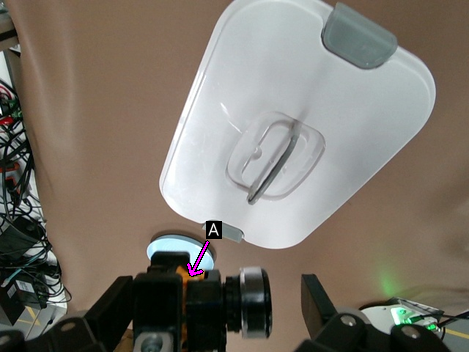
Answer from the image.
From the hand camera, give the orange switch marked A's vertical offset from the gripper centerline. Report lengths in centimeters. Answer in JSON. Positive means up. {"up_cm": 0.3}
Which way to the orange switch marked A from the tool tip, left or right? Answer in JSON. {"value": "left"}
